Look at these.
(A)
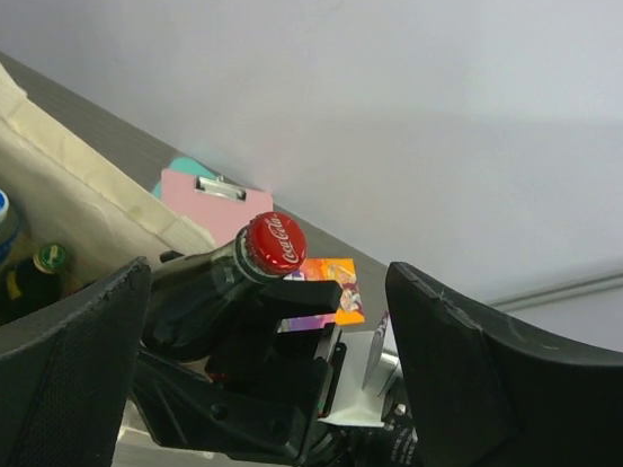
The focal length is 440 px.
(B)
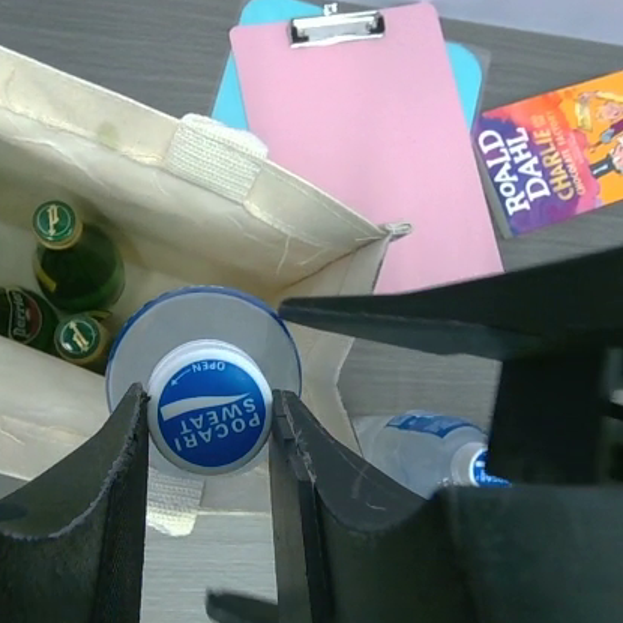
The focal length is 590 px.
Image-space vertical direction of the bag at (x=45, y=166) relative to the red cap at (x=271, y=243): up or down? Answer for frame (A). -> Up.
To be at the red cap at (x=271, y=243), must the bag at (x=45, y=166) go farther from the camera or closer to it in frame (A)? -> Closer.
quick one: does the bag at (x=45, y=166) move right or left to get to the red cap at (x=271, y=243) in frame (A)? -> Right.
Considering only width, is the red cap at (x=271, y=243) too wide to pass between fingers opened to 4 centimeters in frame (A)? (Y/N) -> N.
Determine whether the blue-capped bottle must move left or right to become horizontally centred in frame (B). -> Right.
